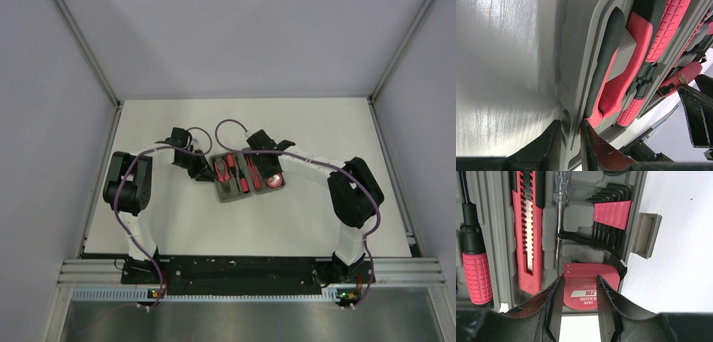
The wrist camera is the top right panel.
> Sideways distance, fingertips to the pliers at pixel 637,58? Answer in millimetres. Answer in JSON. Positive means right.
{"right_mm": 41}
